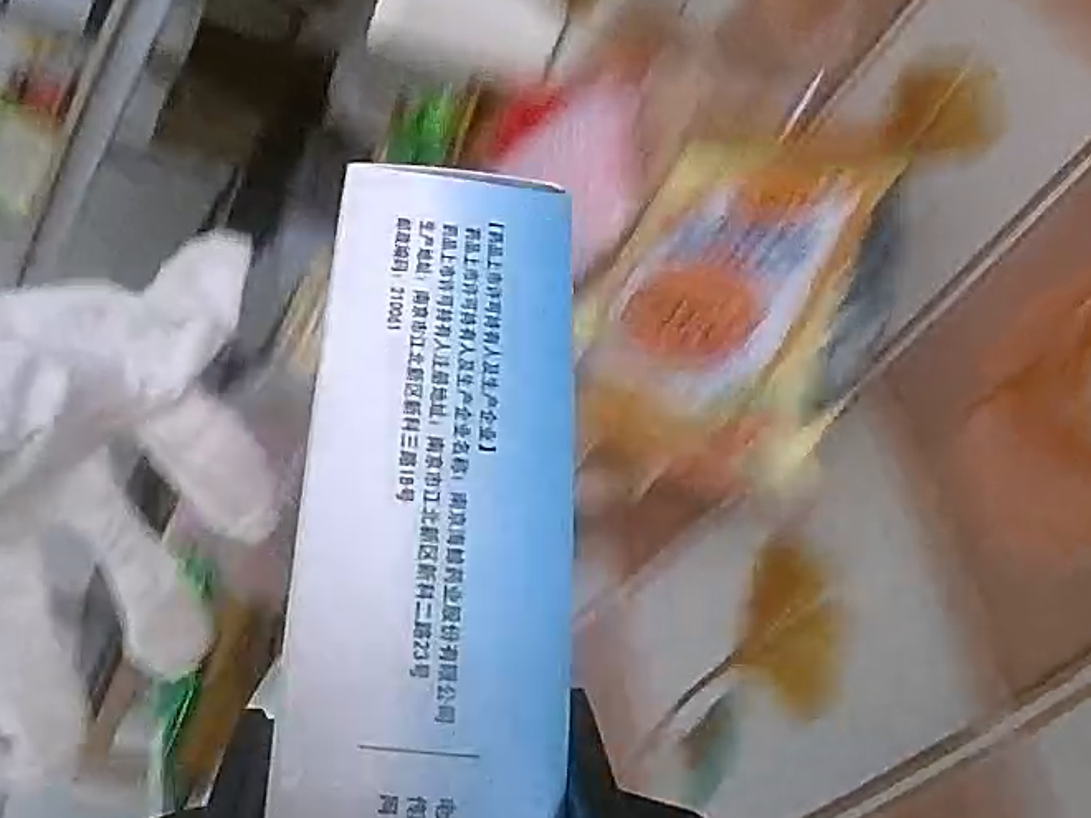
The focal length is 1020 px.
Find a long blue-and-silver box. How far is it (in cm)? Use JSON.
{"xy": [422, 653], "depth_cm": 10.4}
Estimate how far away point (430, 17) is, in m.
0.48
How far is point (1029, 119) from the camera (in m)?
0.19
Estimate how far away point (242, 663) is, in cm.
41.7
